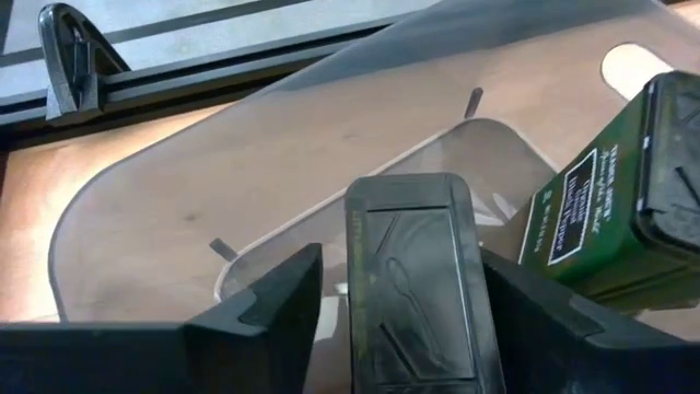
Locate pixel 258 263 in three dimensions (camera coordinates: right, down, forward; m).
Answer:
(-0.046, 0.031, 0.173)

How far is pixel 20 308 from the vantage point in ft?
0.541

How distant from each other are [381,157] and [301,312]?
0.129 metres

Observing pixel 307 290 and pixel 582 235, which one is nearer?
pixel 307 290

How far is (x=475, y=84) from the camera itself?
0.714ft

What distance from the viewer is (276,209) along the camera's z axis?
0.611 feet

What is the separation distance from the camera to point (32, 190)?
19.0cm

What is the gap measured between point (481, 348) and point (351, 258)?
0.034 metres

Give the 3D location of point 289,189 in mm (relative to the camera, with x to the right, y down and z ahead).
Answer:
(-34, -6, 191)

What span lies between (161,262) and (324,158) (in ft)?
0.327

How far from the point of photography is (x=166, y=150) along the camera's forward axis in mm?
200

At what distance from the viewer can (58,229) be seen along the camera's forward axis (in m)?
0.180

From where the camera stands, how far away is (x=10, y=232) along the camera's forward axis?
7.11 inches

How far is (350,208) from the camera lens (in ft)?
0.295

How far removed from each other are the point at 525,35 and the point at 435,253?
21.4cm

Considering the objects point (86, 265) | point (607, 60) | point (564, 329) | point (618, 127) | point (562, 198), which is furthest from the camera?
point (607, 60)

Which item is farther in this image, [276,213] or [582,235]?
[276,213]

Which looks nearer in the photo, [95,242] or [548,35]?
[95,242]

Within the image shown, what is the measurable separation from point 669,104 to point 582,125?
113 millimetres

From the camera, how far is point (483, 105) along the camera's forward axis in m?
0.211

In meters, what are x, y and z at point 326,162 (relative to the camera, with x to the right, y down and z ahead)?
(-0.015, -0.021, 0.197)

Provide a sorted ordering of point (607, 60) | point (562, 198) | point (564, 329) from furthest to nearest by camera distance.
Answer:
point (607, 60)
point (562, 198)
point (564, 329)
